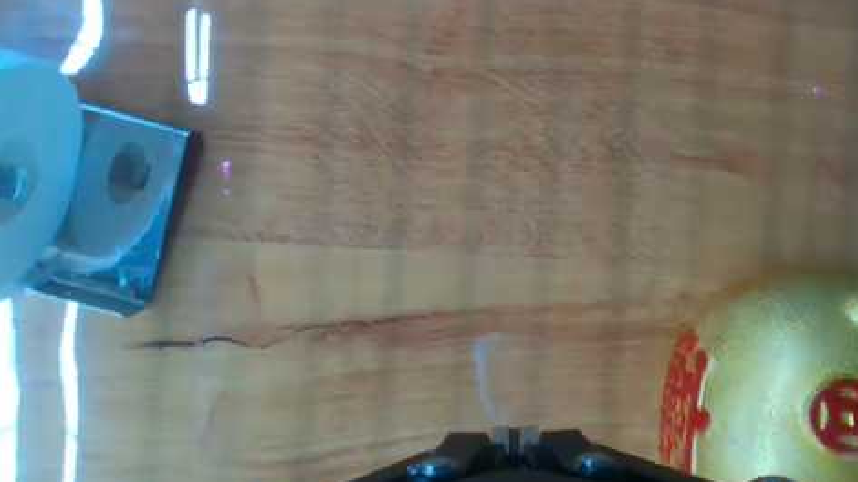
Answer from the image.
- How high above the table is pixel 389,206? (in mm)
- It's 0 millimeters up.
